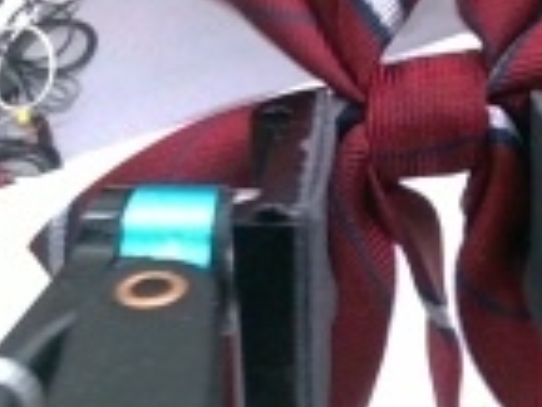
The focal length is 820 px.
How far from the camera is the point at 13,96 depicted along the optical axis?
124.5 cm

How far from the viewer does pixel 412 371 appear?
263mm

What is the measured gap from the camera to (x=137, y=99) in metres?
1.24

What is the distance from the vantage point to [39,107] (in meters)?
1.24

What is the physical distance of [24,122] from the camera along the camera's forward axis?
1204mm

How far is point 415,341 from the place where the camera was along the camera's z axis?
10.56 inches

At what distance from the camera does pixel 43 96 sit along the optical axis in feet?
4.08

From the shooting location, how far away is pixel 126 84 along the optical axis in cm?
125.7
